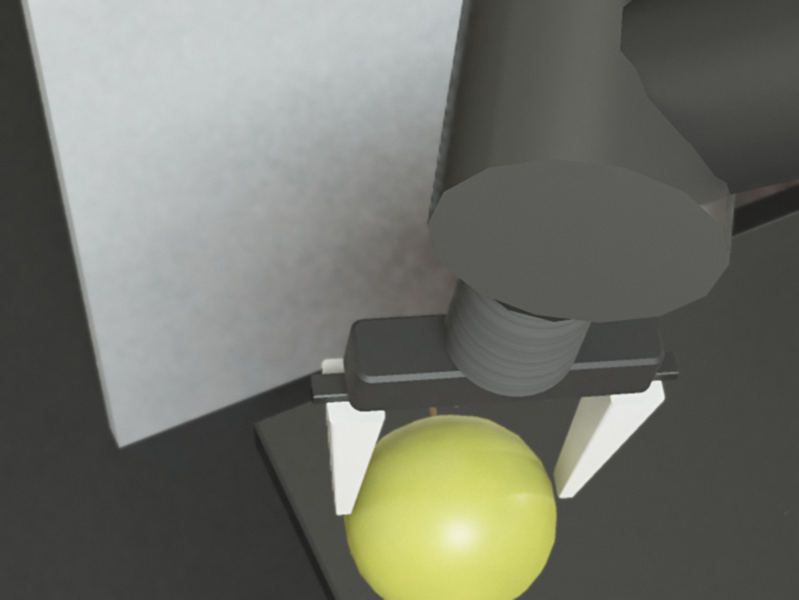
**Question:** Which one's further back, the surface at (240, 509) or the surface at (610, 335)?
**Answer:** the surface at (240, 509)

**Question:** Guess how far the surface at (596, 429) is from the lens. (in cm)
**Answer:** around 92.8 centimeters

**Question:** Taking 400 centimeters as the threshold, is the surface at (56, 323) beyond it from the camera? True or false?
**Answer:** false

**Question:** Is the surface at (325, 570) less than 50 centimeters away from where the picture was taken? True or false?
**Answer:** false

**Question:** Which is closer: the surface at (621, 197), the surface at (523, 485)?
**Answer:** the surface at (621, 197)

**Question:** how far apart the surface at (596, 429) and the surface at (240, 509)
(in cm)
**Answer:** around 103.3 centimeters

